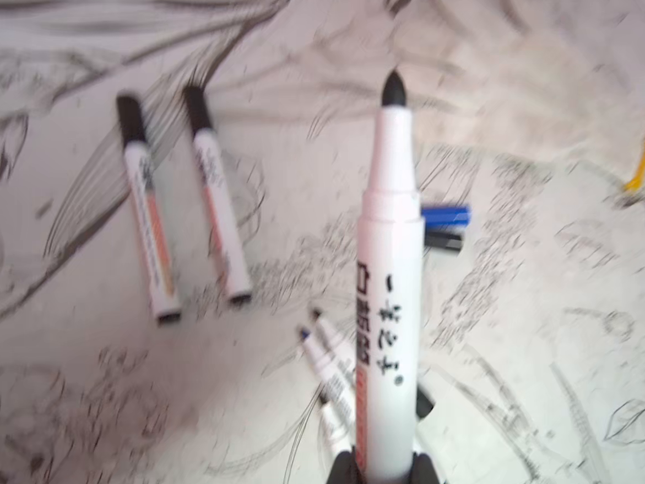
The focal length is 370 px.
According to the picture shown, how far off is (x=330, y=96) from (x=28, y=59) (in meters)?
0.187

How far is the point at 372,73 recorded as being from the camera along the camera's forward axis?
276mm

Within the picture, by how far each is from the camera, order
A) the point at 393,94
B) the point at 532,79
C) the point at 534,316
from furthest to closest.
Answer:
1. the point at 532,79
2. the point at 534,316
3. the point at 393,94

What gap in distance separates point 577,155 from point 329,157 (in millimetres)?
187

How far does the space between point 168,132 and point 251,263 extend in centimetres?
9.7

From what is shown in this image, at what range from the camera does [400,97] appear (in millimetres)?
70

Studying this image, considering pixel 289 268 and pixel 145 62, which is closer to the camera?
pixel 289 268

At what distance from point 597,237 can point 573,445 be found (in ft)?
0.455

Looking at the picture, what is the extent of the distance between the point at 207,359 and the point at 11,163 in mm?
159

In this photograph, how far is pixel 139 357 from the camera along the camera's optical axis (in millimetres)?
228

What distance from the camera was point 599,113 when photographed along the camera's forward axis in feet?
0.868

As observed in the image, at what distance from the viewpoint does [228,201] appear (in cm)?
24.3

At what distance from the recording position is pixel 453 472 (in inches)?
8.24

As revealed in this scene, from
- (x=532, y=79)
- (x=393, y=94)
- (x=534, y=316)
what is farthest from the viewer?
(x=532, y=79)

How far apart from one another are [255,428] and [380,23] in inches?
10.87

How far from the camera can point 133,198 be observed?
0.802 feet

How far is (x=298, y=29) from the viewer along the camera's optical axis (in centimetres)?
28.3

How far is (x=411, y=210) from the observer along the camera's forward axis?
71 mm

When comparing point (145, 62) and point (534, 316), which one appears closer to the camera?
point (534, 316)

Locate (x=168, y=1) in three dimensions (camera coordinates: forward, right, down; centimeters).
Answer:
(28.6, -10.2, -15.3)

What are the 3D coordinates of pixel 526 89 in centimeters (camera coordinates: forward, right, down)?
(26.8, 15.6, -11.0)

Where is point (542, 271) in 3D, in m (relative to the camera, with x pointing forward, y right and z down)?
(0.239, 0.155, 0.019)

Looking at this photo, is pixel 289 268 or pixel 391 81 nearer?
pixel 391 81
